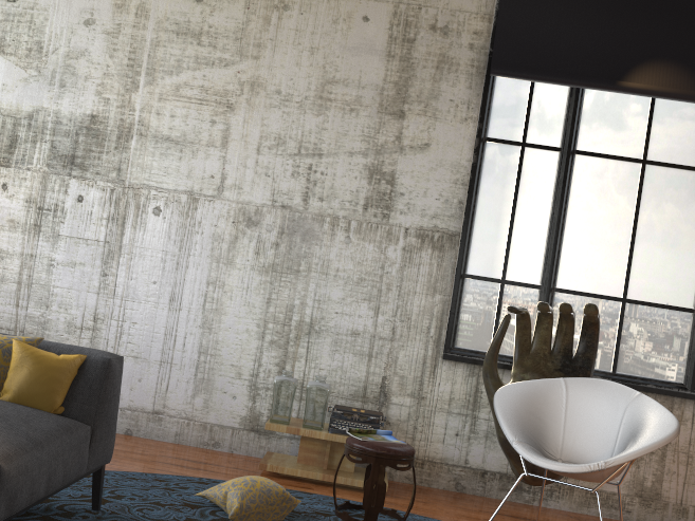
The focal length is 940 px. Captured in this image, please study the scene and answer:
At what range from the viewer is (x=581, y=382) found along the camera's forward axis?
580 centimetres

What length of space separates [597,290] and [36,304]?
13.8ft

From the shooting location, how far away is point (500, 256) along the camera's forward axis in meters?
7.04

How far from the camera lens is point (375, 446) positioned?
5.44m

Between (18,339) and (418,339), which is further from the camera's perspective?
(418,339)

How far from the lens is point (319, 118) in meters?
7.01

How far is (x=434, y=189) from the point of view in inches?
274

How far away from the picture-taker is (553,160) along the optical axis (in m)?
7.05

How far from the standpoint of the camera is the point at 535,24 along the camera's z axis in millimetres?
6981

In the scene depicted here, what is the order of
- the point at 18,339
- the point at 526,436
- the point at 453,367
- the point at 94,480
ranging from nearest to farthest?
the point at 18,339
the point at 94,480
the point at 526,436
the point at 453,367

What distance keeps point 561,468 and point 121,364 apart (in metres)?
2.39

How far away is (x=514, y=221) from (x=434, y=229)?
615 mm

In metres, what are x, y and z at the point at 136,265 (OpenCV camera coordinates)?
(-1.59, 0.04, 7.00)

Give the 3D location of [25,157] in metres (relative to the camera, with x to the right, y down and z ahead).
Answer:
(-2.46, -0.78, 7.06)

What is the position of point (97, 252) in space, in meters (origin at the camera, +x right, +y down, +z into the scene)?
(-1.89, -0.06, 7.02)

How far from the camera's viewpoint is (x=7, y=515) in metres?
3.54

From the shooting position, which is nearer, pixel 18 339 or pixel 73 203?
pixel 18 339

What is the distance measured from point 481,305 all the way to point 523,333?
0.58 meters

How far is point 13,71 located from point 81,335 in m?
2.10

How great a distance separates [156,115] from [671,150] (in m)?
3.85

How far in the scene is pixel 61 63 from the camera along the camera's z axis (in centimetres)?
708

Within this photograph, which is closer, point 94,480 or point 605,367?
point 94,480

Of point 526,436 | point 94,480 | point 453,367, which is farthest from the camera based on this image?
point 453,367
